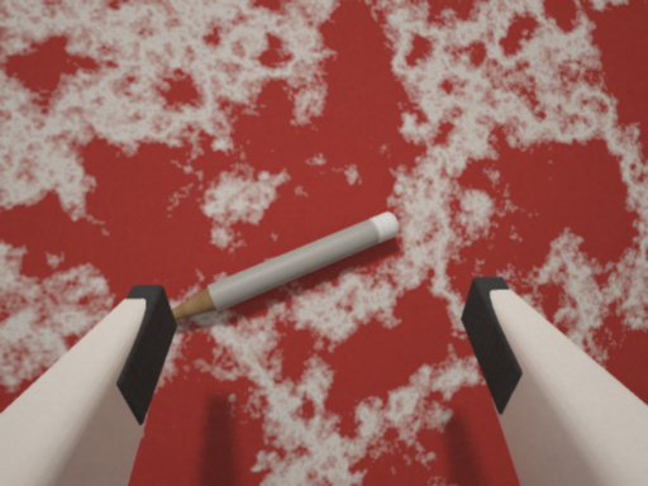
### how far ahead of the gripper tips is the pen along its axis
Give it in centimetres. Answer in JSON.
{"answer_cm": 3.6}

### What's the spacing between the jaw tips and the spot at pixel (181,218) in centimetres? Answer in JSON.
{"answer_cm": 7.1}

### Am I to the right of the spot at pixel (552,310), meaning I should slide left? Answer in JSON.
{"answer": false}

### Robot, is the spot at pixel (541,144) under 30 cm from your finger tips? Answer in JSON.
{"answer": true}

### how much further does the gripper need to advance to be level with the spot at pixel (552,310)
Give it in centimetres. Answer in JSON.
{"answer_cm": 4.6}

